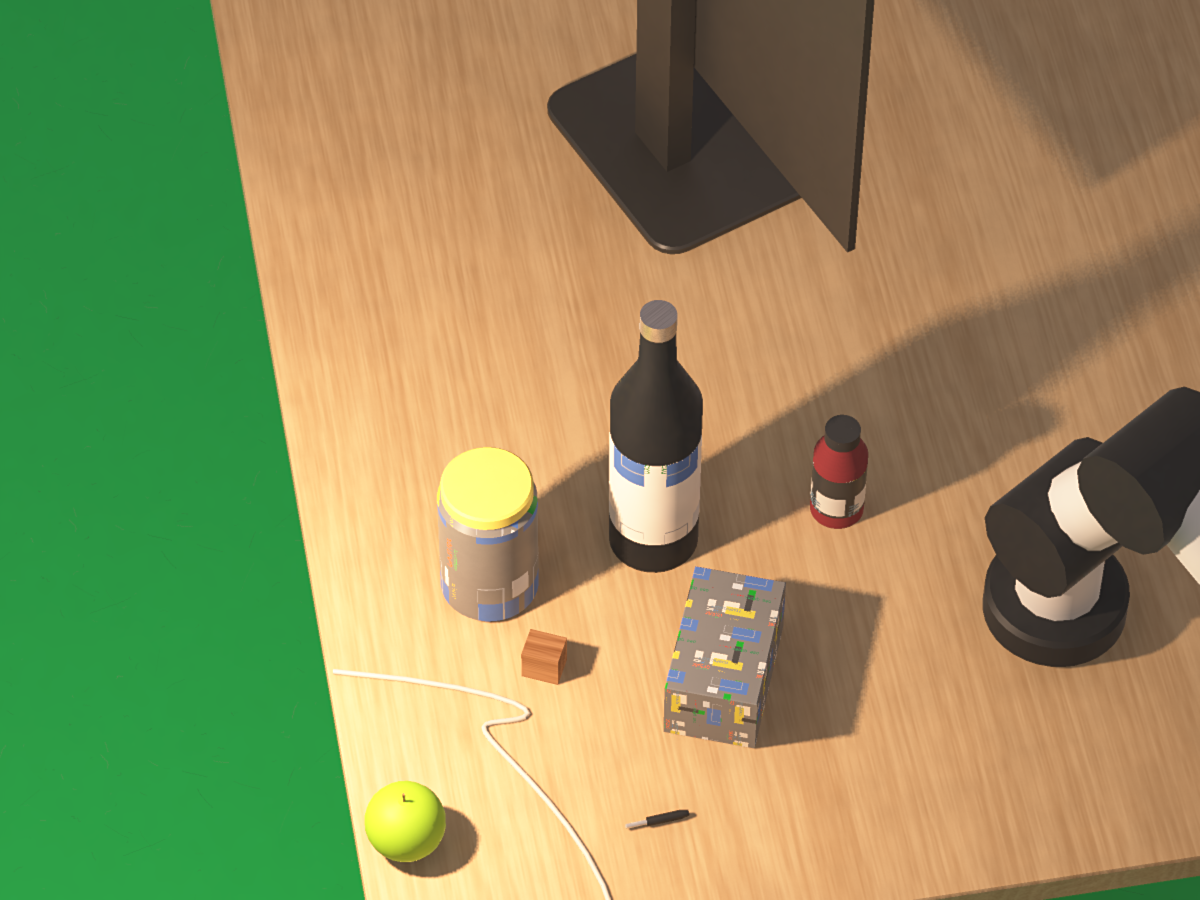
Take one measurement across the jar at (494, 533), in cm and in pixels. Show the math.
Physical size ≈ 8.0 cm
Edges: (439, 534), (537, 533)
Size in the image = √((537 − 439)² + (534 − 533)²) = 98 px
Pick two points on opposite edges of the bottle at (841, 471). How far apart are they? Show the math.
Physical size ≈ 4.5 cm
Edges: (812, 469), (866, 474)
Size in the image = √((866 − 812)² + (474 − 469)²) = 54 px
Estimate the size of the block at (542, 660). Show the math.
Physical size ≈ 3.9 cm
Edges: (538, 679), (549, 633)
Size in the image = √((549 − 538)² + (679 − 633)²) = 47 px
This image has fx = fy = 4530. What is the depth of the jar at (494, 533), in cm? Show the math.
Distance from the camera = focal length × physical size ÷ size in the image = 4530 × 8.0 ÷ 98 = 369.8 cm
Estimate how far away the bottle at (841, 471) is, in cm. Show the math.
Distance from the camera = focal length × physical size ÷ size in the image = 4530 × 4.5 ÷ 54 = 377.5 cm
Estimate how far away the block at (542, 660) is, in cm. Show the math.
Distance from the camera = focal length × physical size ÷ size in the image = 4530 × 3.9 ÷ 47 = 375.9 cm
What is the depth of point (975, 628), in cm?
378.3
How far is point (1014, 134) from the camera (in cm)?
411.0
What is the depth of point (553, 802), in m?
3.678
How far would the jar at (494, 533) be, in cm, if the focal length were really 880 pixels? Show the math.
Distance from the camera = focal length × physical size ÷ size in the image = 880 × 8.0 ÷ 98 = 71.8 cm
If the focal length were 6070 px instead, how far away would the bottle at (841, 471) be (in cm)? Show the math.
Distance from the camera = focal length × physical size ÷ size in the image = 6070 × 4.5 ÷ 54 = 505.8 cm
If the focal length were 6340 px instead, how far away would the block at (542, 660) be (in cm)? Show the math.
Distance from the camera = focal length × physical size ÷ size in the image = 6340 × 3.9 ÷ 47 = 526.1 cm
